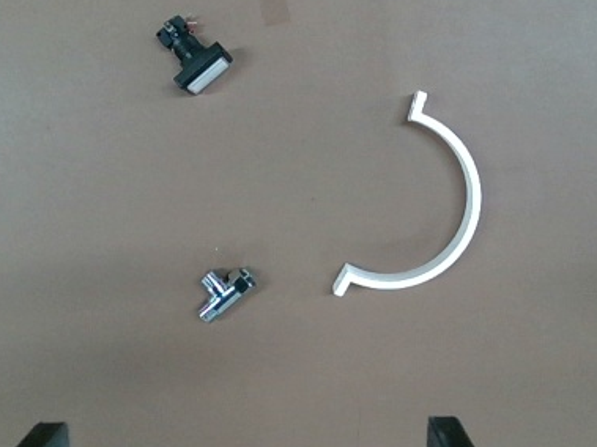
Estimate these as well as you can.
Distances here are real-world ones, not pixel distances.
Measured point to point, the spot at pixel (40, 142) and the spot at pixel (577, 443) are 576mm apart.
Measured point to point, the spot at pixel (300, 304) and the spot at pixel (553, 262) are 234mm apart.
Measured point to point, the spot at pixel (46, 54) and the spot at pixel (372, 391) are 433mm apart.
